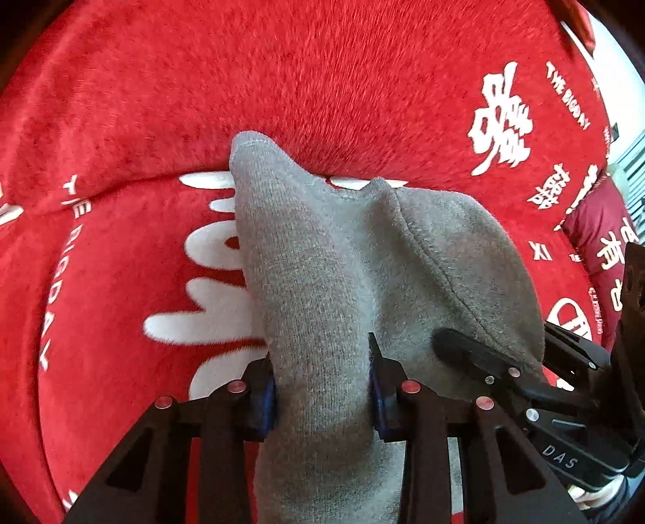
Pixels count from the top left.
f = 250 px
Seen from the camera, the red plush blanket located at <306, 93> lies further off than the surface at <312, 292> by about seven centimetres.
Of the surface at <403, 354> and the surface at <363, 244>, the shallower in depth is the surface at <403, 354>.
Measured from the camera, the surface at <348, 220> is eighteen centimetres away.
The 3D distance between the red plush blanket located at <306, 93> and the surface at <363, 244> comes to fourteen centimetres.
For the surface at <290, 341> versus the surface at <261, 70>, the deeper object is the surface at <261, 70>.
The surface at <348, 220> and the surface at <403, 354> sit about eleven centimetres from each other.
